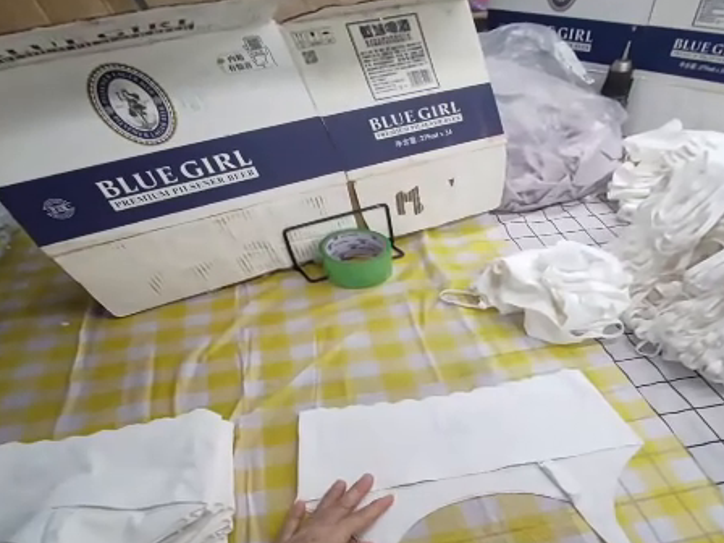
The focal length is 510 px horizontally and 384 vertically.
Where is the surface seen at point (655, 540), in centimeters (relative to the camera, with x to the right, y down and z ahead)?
(23.2, 28.1, 32.8)

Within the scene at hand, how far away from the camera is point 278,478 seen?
0.438 m

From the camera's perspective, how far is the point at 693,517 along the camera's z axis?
342 millimetres

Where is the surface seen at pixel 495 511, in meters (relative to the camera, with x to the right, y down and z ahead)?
(0.111, 0.267, 0.374)

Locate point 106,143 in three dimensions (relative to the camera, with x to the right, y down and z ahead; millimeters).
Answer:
(-263, -169, 641)

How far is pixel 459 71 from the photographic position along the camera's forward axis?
732mm

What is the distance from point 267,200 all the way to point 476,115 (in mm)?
314

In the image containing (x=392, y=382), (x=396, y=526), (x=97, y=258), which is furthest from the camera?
(x=97, y=258)

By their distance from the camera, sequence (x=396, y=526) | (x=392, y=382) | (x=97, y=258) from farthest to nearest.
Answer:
(x=97, y=258) > (x=392, y=382) > (x=396, y=526)

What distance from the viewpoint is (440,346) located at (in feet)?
1.908

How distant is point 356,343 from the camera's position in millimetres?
607

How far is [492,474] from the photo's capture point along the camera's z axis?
0.407m

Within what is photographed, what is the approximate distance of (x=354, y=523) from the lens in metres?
0.357

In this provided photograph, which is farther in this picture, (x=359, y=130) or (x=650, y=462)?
(x=359, y=130)

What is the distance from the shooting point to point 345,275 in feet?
2.327

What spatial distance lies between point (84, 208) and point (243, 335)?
0.805 ft

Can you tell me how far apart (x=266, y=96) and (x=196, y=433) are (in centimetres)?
50.5

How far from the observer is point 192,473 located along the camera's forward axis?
1.292 feet

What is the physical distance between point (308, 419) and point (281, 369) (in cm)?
10.5

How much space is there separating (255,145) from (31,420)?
0.479 m

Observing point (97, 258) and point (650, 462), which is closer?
point (650, 462)

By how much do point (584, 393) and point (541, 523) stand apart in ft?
0.612
